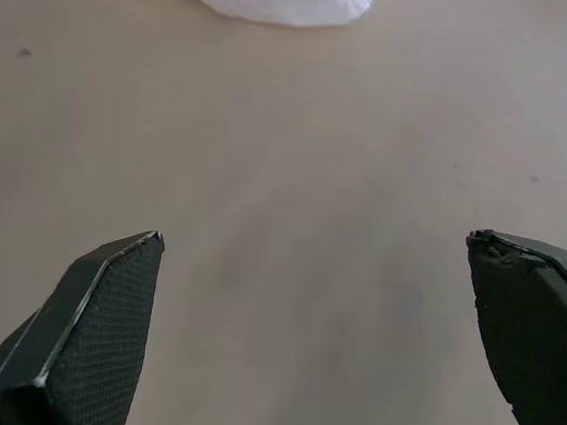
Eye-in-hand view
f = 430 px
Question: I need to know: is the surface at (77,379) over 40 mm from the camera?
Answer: Yes

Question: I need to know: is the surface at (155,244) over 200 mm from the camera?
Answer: No

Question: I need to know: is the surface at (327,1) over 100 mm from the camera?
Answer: Yes

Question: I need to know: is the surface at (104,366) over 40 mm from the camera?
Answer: Yes

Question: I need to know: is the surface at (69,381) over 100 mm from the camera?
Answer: No

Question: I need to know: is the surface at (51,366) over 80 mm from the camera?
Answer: No

